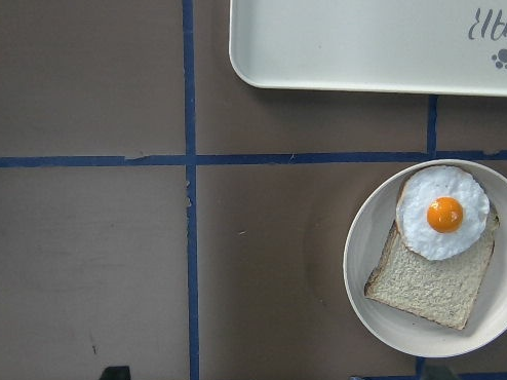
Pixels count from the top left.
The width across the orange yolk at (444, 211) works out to 1.2 inches.
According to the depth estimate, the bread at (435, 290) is 18.7 inches from the camera.
